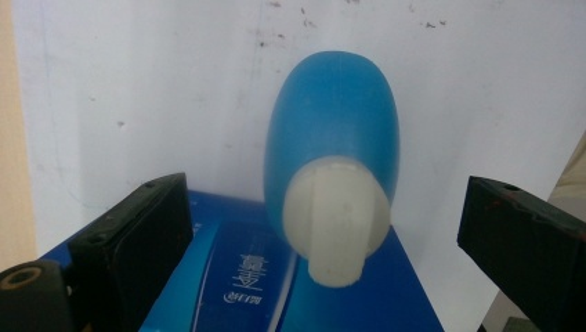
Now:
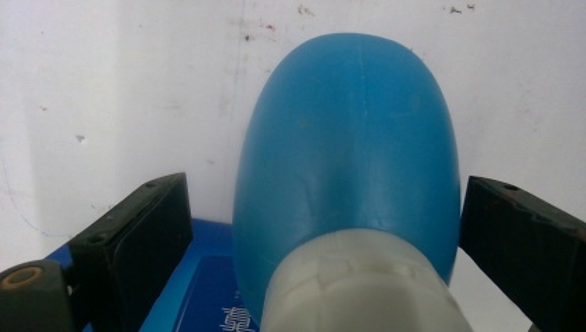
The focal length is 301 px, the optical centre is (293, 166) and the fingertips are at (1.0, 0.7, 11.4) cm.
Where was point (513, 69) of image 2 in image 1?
[478, 74]
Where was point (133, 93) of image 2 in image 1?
[167, 87]
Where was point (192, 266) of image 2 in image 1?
[214, 227]
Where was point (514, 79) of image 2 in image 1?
[479, 82]
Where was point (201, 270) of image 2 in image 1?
[221, 231]
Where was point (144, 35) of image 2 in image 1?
[178, 40]
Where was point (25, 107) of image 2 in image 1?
[77, 97]
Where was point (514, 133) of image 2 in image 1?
[480, 126]
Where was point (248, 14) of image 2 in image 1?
[263, 25]
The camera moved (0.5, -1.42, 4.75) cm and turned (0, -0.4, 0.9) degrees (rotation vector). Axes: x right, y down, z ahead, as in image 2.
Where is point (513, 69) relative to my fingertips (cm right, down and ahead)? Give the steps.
In image 1: (478, 74)
Lens distortion: small
Without the rotation = (478, 74) rotated by (0, 0.4, -0.9) degrees = (479, 71)
Disparity in x = 479 - 513 = -34 px
Pixels from centre = 479 - 293 = 186 px
Depth = (focal length * move right - pixels from centre * move ahead) / disparity = (301 * 0.5 - 186 * 4.75) / (-34) = (150.5 - 883.5) / (-34) = -733 / (-34) = 21.6 cm
Right of the camera ≈ 16.0 cm
Down from the camera ≈ -7.0 cm
From the fingertips = (right, down, depth) - fingertips = (16.0, -7.0, 21.6) - (1.0, 0.7, 11.4) = (15.0, -7.7, 10.2) cm
Between the fingers? no
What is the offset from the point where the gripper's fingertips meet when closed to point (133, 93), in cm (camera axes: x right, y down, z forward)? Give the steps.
In image 1: (167, 87)
Lens distortion: small
Without the rotation = (167, 87) rotated by (0, 0.4, -0.9) degrees = (168, 89)
Disparity in x = 168 - 133 = 35 px
Pixels from centre = 168 - 293 = -125 px
Depth = (focal length * move right - pixels from centre * move ahead) / disparity = (301 * 0.5 - (-125) * 4.75) / 35 = (150.5 - (-593.75)) / 35 = 744.25 / 35 = 21.3 cm
Right of the camera = (x - centre x) * depth / focal length = (133 - 293) * 21.3 / 301 = -11.3 cm
Down from the camera = (y - centre y) * depth / focal length = (93 - 166) * 21.3 / 301 = -5.2 cm
From the fingertips = (right, down, depth) - fingertips = (-11.3, -5.2, 21.3) - (1.0, 0.7, 11.4) = (-12.3, -5.9, 9.9) cm
Between the fingers? no
